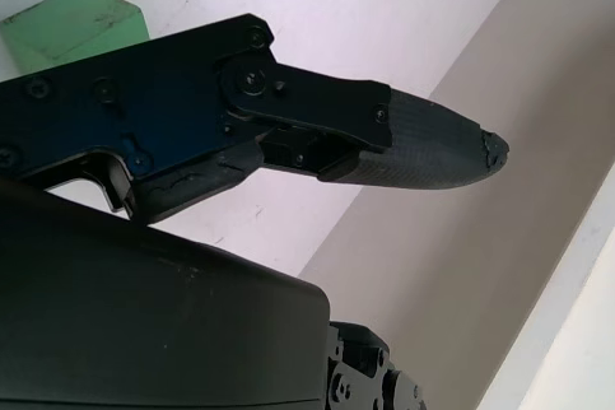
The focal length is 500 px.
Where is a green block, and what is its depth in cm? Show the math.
Pixel: (79, 24)
Opposite edges: (6, 43), (134, 6)
Span in the image = sqrt((134 - 6)^2 + (43 - 6)^2) = 133 px
Real span: about 6.0 cm
Depth = focal length * real span / span in the image = 500 * 6.0 / 133 = 22.6 cm
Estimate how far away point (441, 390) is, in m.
0.765
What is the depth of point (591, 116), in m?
0.921
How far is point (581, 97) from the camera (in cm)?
92.5
